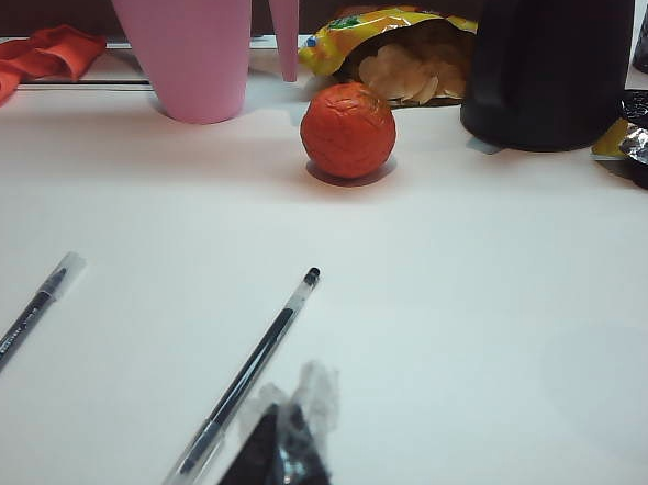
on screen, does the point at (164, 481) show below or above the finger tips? Below.
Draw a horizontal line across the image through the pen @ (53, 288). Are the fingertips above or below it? Below.
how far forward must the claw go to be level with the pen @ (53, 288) Approx. 17.6 cm.
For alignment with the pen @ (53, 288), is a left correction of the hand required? Yes
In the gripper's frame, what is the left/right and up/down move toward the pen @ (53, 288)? 16.6 cm to the left, then 11.6 cm down.
